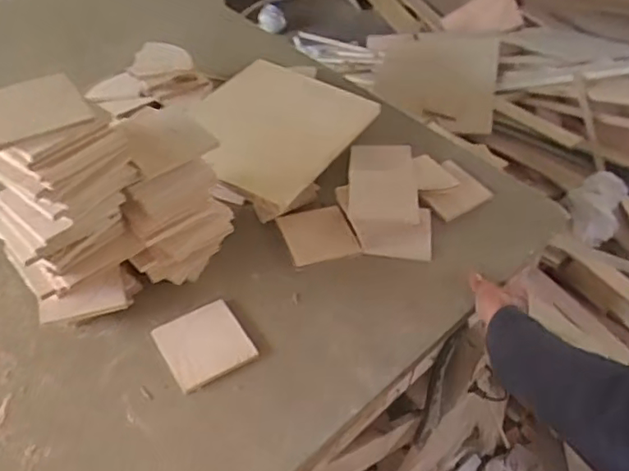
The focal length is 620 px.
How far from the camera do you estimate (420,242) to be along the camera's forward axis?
0.875 metres

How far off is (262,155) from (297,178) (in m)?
0.083

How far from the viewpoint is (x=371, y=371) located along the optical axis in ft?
2.482

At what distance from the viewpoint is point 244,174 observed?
3.590ft

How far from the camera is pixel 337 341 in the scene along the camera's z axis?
78.6 cm

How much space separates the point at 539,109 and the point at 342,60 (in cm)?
70.2

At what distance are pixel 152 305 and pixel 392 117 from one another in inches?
19.52

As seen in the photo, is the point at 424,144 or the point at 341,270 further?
the point at 424,144

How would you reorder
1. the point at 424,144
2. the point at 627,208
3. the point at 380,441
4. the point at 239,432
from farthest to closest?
the point at 627,208
the point at 380,441
the point at 424,144
the point at 239,432

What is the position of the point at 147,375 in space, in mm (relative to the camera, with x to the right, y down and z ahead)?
(-200, 168, 741)

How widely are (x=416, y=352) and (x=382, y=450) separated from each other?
0.504 m

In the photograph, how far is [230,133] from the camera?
1023mm

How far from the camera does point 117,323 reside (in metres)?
0.782

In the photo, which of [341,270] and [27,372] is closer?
[27,372]

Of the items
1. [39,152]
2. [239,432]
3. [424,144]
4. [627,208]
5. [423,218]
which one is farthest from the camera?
[627,208]

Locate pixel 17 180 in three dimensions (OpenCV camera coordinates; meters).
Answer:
(-0.302, -0.056, 0.631)

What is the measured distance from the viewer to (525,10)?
194.6 cm

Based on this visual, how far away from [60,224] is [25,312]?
8.13 inches

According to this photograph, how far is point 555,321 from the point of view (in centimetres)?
132.5

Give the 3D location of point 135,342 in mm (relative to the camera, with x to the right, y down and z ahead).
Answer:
(-222, 133, 767)

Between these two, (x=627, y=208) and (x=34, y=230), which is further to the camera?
(x=627, y=208)

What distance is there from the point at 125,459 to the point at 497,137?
1148 mm

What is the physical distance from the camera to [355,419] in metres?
0.721
